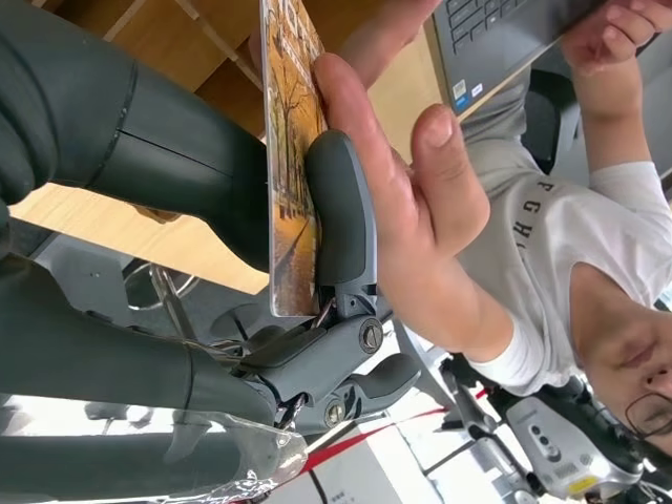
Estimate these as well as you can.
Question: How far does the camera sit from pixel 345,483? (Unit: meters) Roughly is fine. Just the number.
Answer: 5.15

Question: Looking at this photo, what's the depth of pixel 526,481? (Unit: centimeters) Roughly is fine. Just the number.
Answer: 184

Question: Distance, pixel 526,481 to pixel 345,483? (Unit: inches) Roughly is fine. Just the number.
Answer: 149

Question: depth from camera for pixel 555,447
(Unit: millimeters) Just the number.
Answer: 1660

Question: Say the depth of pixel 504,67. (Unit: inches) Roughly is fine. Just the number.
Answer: 22

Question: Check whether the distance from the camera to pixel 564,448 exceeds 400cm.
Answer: no

